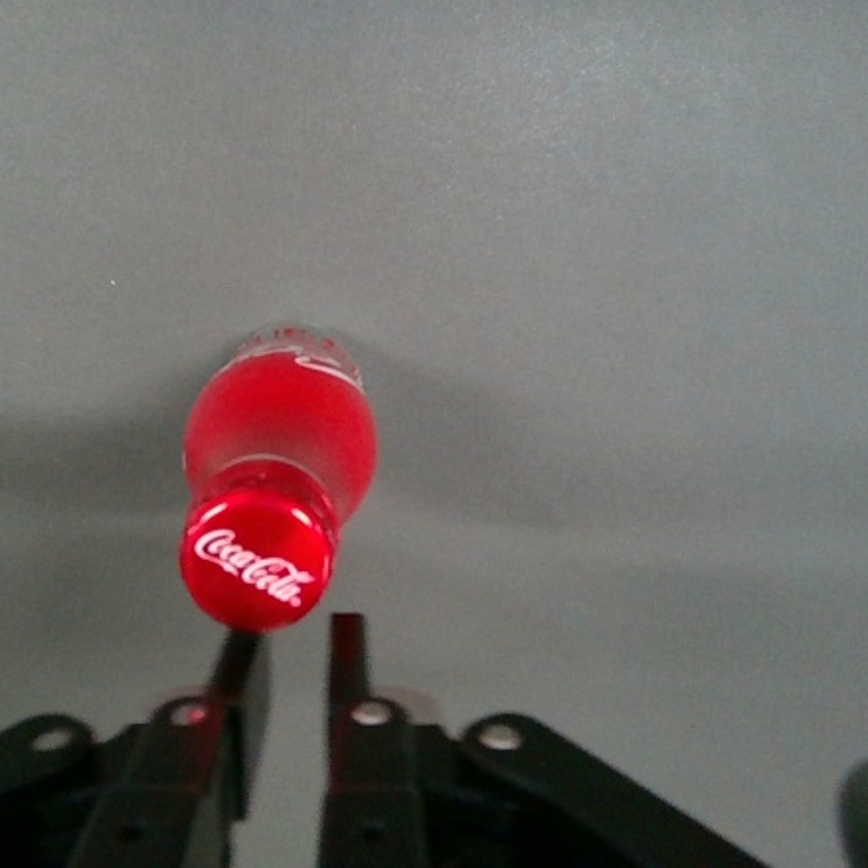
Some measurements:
- how wide the round red cap is (centimeters)? Return JSON.
- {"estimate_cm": 2.5}
- Work out how far the round red cap is from the camera's viewpoint. Use centimeters. Return JSON.
- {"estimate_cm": 12.3}
